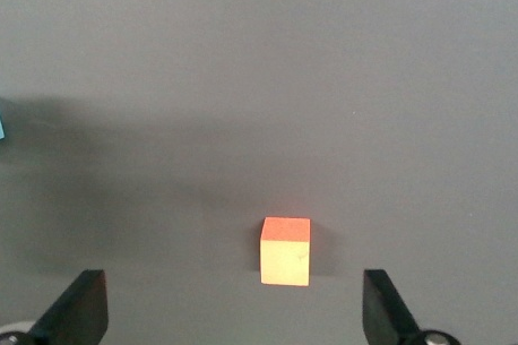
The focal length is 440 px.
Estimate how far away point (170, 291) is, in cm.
64.7
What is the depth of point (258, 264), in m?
0.615
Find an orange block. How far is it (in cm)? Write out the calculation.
Position in the image: (286, 235)
Opposite edges: (284, 284), (285, 217)
Span in pixels = √((285 − 284)² + (284 − 217)²) = 67 px
True span ≈ 8.4 cm
Distance = focal length × true span ÷ span in pixels = 440 × 8.4 ÷ 67 = 55.2 cm
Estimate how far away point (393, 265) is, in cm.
58.9
